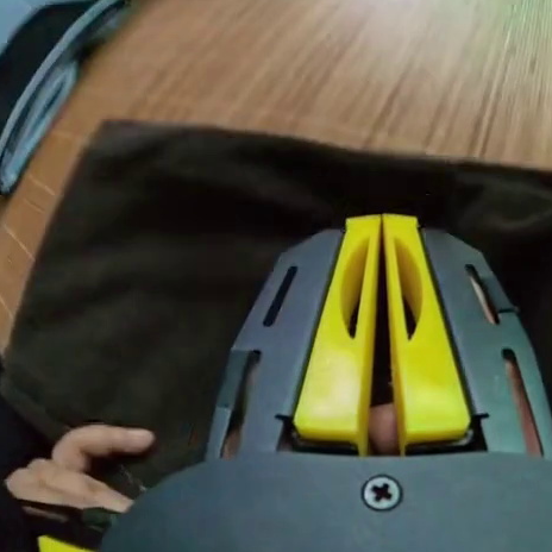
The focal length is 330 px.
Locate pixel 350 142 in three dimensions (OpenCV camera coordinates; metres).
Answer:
(0.055, -0.106, 0.246)

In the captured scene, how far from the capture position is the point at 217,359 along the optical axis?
204mm

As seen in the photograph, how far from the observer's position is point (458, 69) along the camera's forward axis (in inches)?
9.07

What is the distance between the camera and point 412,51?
254mm

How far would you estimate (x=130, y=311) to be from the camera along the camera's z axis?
240 millimetres

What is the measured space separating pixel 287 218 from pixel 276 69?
0.206 metres

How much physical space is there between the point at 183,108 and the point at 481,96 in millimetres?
297

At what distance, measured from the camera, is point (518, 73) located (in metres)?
0.208

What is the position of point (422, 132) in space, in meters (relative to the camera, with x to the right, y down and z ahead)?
(0.109, -0.113, 0.226)

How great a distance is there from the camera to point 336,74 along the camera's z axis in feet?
0.903

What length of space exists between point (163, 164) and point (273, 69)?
0.531 feet

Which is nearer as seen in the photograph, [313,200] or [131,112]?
[313,200]

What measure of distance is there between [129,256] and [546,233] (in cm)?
28.1

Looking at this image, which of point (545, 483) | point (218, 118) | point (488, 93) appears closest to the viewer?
point (545, 483)

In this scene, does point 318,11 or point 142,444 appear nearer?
point 142,444

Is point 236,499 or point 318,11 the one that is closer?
point 236,499

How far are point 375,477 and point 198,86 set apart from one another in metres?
0.392

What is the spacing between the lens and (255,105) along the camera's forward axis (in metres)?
0.298

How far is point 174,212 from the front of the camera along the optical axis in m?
0.235

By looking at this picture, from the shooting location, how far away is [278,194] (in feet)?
0.644

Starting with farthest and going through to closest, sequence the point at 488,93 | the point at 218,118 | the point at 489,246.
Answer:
the point at 218,118 > the point at 488,93 > the point at 489,246

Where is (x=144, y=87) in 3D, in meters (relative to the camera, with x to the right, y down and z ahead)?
(-0.183, -0.226, 0.382)

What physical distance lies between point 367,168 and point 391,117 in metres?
0.106
